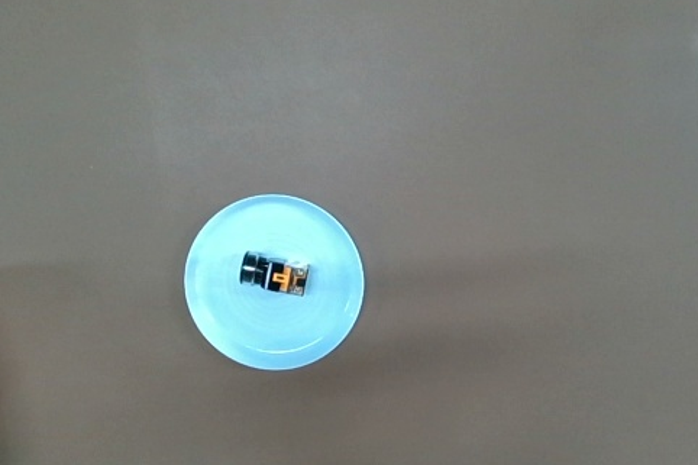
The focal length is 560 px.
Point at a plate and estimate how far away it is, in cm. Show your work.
Location: (220, 326)
Edge pixels: (184, 282), (364, 282)
Apparent size = 364 - 184 = 180 px
True size ~ 18.6 cm
Depth = focal length * true size / apparent size = 560 * 18.6 / 180 = 57.9 cm
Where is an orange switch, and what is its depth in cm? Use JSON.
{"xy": [277, 277], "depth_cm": 56.2}
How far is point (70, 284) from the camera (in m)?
0.59
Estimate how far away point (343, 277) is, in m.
0.59
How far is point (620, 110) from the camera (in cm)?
57.1
